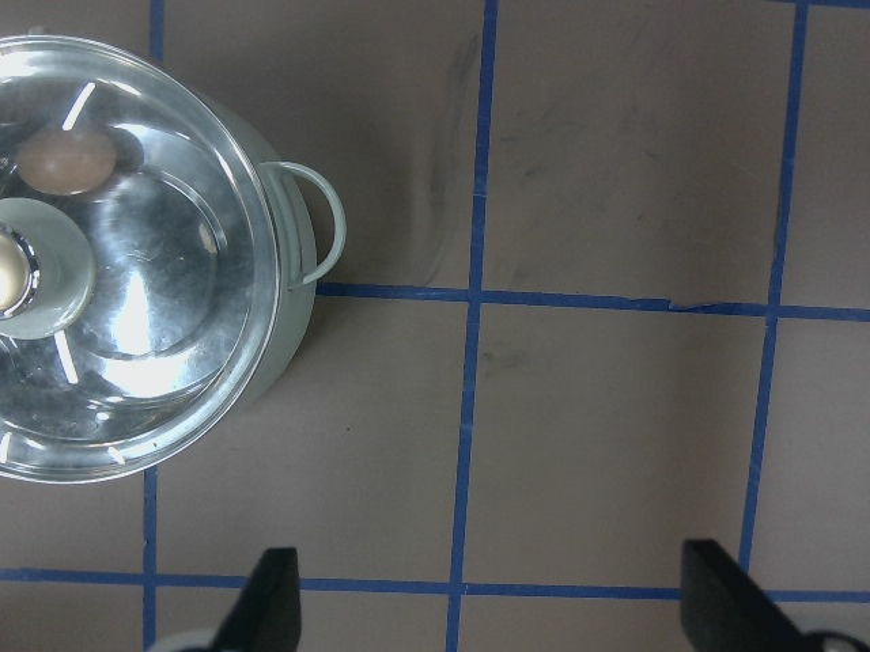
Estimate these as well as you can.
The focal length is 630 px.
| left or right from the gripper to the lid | left |
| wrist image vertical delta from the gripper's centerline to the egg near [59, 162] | up: 5.5 inches |
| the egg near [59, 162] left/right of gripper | left |
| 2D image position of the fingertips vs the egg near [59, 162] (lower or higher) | lower |
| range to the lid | 17.1 inches |
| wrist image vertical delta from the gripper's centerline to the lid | up: 3.2 inches |
